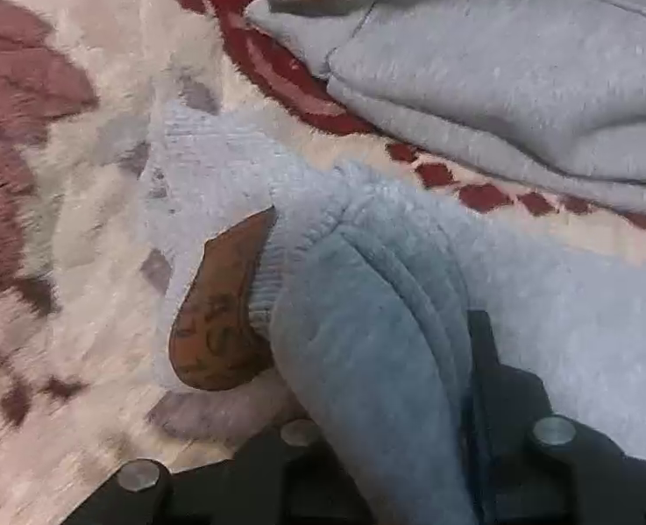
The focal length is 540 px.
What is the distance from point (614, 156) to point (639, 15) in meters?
0.086

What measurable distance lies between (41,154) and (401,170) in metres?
0.193

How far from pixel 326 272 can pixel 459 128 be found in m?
0.228

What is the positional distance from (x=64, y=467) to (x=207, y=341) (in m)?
0.112

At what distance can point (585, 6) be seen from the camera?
25.6cm

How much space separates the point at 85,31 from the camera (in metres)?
0.234

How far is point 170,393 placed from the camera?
7.83 inches

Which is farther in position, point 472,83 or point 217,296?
point 472,83

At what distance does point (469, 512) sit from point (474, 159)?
9.93 inches

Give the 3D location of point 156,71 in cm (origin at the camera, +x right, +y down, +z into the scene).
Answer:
(-9.0, -9.5, 25.9)

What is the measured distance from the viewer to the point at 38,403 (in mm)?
189

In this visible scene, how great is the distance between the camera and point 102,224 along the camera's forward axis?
22.9 cm

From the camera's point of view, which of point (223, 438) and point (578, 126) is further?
point (578, 126)

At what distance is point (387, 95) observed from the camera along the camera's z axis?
0.294 meters

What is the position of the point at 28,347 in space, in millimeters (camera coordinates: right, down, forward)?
(-121, 38, 195)

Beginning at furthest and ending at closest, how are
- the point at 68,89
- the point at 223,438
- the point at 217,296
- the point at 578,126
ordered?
the point at 578,126 > the point at 68,89 > the point at 223,438 > the point at 217,296

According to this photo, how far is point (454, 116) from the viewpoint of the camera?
0.950 ft

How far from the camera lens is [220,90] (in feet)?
0.943

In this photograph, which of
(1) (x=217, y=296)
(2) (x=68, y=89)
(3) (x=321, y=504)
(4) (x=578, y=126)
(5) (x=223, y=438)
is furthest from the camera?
(4) (x=578, y=126)

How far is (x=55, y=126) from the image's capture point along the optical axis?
217 mm

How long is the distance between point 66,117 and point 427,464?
0.215 metres

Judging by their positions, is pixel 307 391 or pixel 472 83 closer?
pixel 307 391

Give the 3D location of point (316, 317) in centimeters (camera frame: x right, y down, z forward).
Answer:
(-0.1, 0.9, 9.0)
